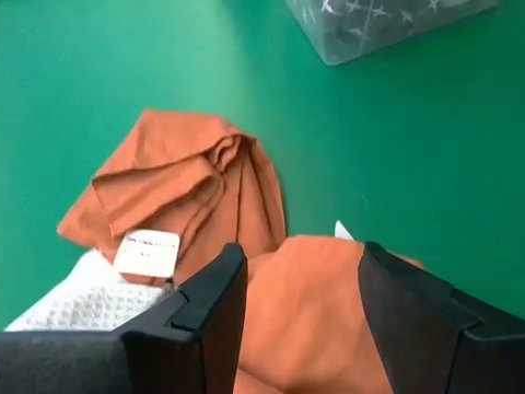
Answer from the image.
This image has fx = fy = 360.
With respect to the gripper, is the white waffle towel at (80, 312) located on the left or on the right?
I'm going with left.

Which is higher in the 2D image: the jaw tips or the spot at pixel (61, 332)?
In the 2D image, the jaw tips appear higher than the spot at pixel (61, 332).

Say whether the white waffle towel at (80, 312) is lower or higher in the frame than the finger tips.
In the frame, the white waffle towel at (80, 312) appears lower than the finger tips.

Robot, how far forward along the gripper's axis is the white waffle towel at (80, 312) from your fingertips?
0.128 meters ahead.

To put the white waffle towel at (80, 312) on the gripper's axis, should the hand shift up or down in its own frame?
Move the gripper down.

